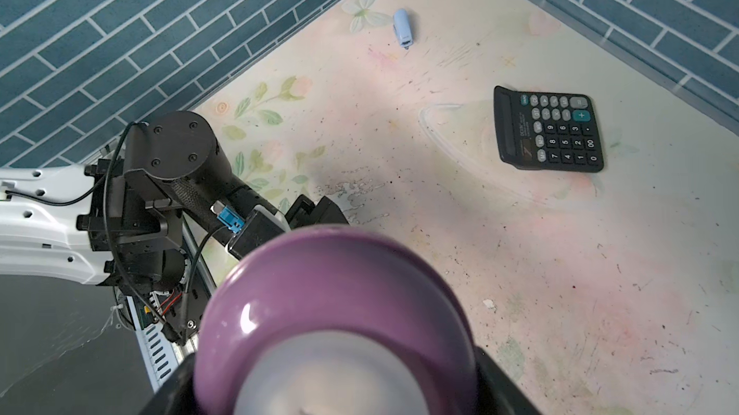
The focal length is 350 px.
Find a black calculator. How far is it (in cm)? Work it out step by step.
Location: (545, 122)
Endpoints: (495, 127), (598, 131)
Apparent span = √((598 − 495)² + (131 − 127)²) = 103 px
Physical span ≈ 14.7 cm
Distance = focal length × physical span ÷ apparent span = 350 × 14.7 ÷ 103 = 50.0 cm
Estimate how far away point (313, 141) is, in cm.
60.4
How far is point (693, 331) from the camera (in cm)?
40.9
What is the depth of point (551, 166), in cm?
49.4
